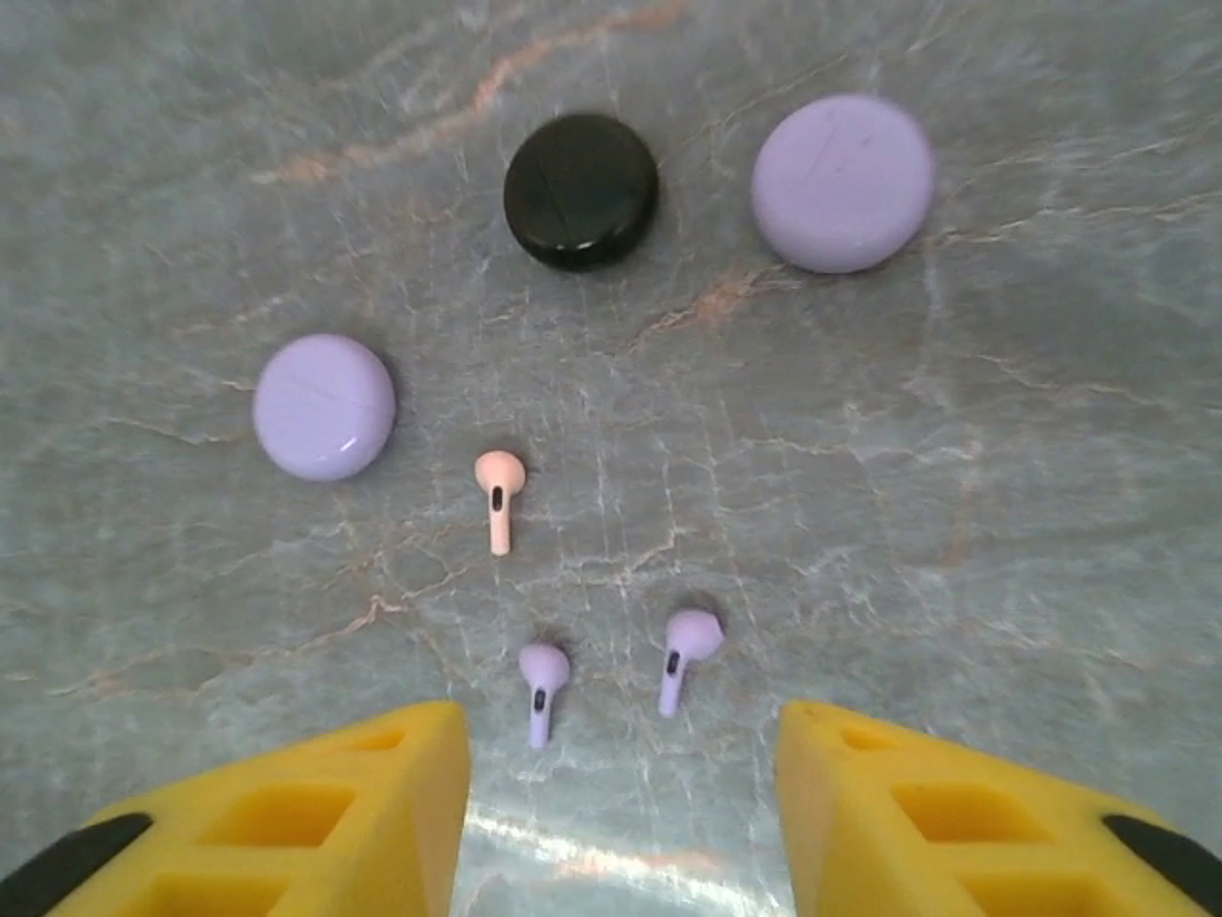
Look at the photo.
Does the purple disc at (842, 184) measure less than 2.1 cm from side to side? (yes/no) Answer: No.
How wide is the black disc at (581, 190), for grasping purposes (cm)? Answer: 4.8
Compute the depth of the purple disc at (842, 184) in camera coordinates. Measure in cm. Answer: 20.3
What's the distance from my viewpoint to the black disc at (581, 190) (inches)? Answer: 8.8
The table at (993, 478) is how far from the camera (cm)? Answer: 20.6
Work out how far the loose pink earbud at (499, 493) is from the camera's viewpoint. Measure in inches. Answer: 9.2
